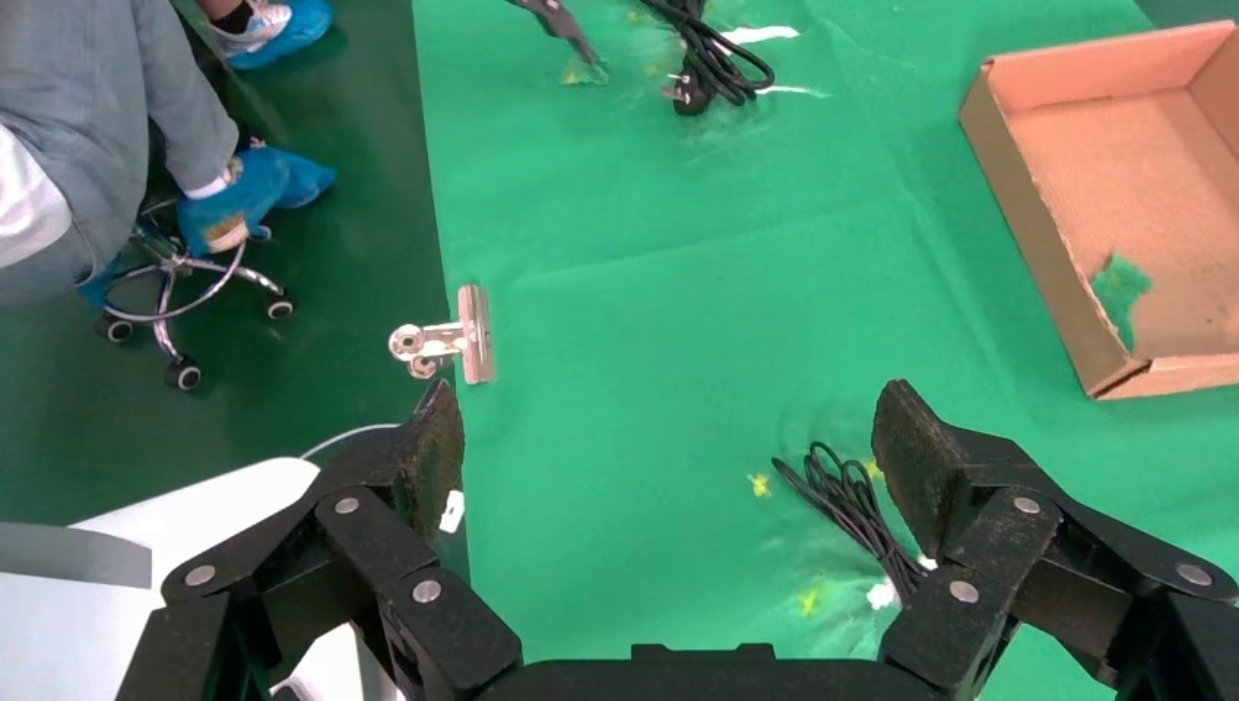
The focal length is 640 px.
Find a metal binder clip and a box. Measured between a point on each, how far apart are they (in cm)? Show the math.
Metal binder clip: pixel (424, 346), depth ≈ 41.7 cm
Box: pixel (1099, 120), depth ≈ 45.2 cm
Difference across the image ≈ 49.9 cm
Depth difference = 45.2 − 41.7 = 3.5 cm
Straight-line distance = √(difference across the image² + depth difference²) = √(49.9² + 3.5²) = 50.0 cm
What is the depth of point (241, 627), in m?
0.086
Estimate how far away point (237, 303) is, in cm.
130.0
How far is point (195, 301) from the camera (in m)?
1.220
